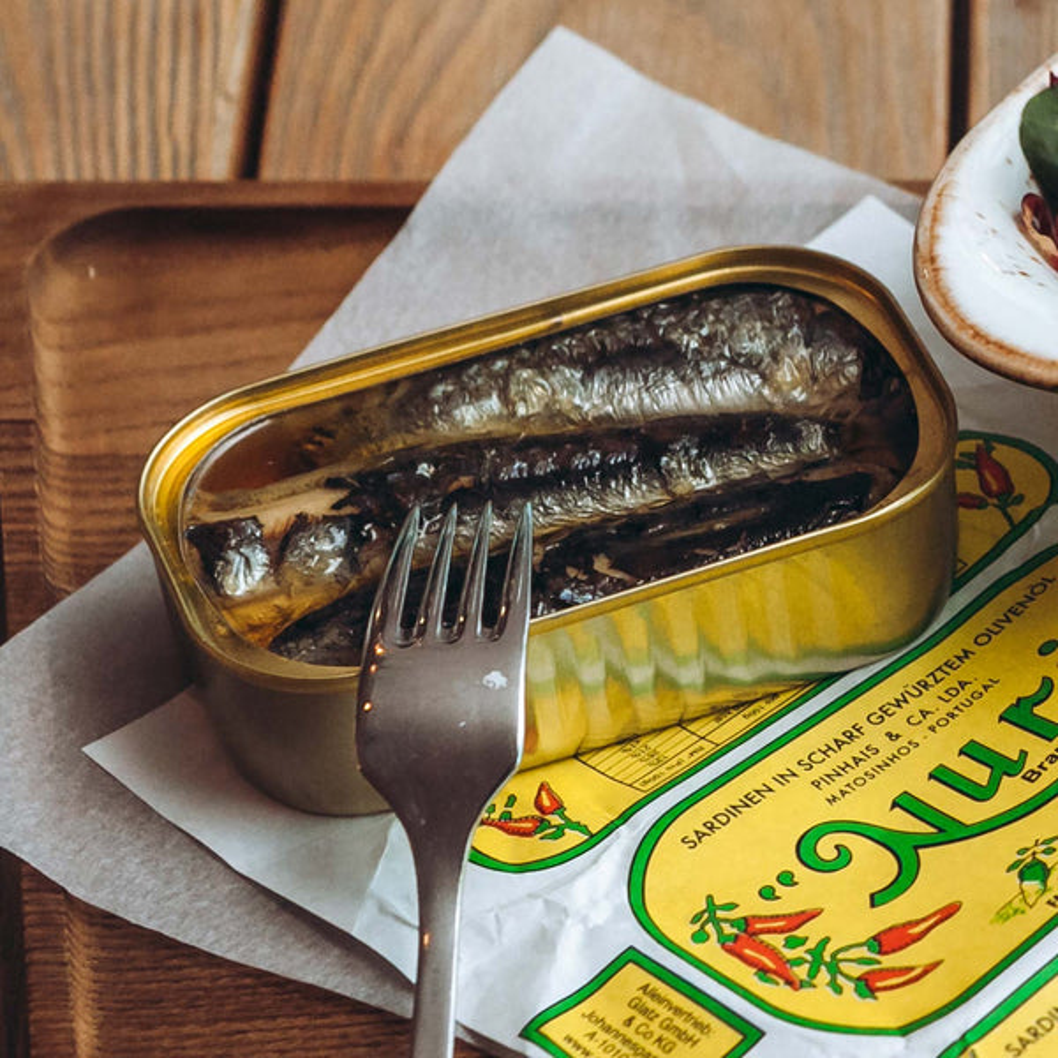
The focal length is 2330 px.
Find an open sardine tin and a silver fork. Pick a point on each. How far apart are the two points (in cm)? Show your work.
Open sardine tin: at (633, 480), depth ≈ 30.6 cm
Silver fork: at (441, 737), depth ≈ 27.8 cm
Offset across the image ≈ 3.9 cm
Depth offset = 30.6 - 27.8 = 2.8 cm
Distance = √(offset across the image² + depth offset²) = √(3.9² + 2.8²) = 4.8 cm
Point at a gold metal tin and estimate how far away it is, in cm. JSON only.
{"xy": [605, 635], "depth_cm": 28.9}
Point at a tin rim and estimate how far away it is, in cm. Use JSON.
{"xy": [491, 337], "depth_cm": 32.5}
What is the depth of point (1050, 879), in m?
0.280
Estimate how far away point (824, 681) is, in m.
0.308
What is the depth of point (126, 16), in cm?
42.6
